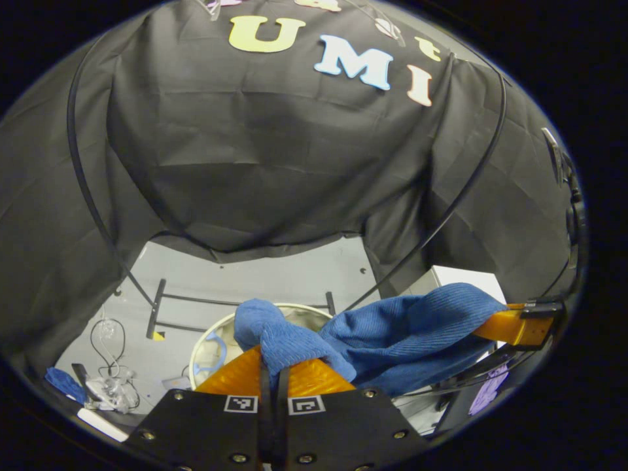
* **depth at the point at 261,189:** 39.1 in
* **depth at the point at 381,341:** 6.6 in
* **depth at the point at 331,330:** 7.1 in
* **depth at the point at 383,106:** 32.1 in
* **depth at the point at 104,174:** 20.9 in
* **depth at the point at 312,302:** 44.8 in
